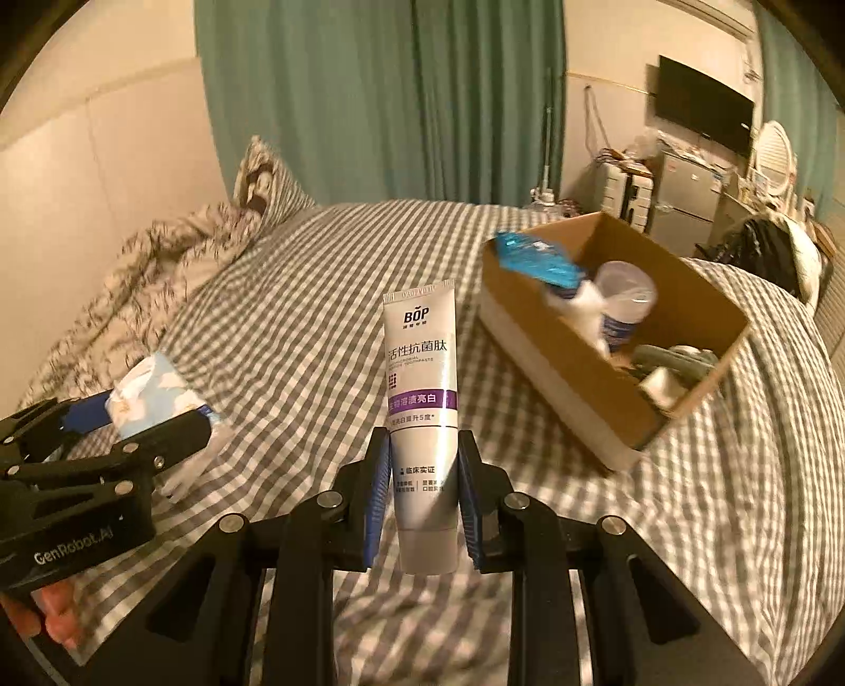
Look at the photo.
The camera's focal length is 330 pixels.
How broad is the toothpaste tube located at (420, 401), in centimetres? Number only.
2.4
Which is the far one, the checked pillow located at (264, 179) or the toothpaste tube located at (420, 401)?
checked pillow
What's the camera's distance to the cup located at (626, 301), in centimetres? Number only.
25.6
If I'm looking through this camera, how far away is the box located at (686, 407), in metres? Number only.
0.156
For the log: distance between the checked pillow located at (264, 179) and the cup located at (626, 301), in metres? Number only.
0.593
